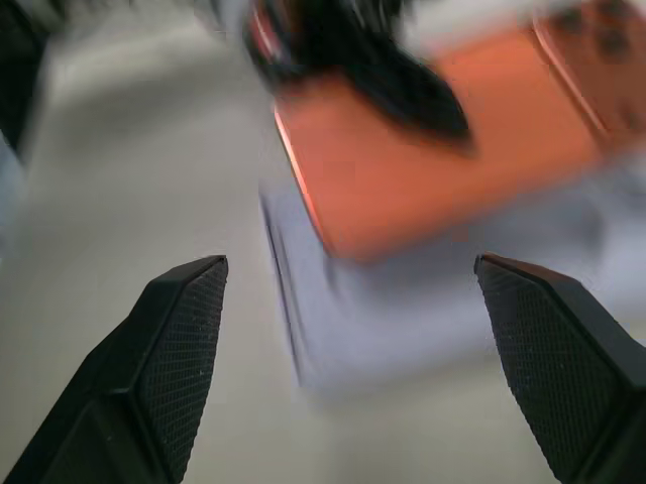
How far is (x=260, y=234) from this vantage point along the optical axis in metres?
0.196

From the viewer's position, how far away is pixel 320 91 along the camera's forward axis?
0.167 metres

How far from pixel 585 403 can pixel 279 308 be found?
0.126 meters

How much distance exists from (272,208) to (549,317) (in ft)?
0.498

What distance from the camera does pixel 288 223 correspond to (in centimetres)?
19.7

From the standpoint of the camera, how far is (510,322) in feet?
0.276

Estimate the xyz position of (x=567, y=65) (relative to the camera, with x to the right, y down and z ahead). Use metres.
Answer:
(0.102, -0.072, 0.160)

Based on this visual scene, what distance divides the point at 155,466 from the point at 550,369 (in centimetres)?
6.8

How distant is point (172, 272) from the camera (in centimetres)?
8.7

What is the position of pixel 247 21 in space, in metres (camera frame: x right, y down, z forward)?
(-0.030, -0.094, 0.168)

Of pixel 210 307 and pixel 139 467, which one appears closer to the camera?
pixel 139 467

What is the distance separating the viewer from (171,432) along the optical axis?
0.210 ft

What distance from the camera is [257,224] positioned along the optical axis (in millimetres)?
199

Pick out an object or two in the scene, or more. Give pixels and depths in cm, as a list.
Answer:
- phone (434,151): 15.3 cm

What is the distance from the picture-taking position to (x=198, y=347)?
0.078m

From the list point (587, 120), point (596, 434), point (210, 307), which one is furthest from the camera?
point (587, 120)

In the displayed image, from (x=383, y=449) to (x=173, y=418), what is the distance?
0.096 metres

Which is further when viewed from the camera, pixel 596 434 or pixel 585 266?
pixel 585 266
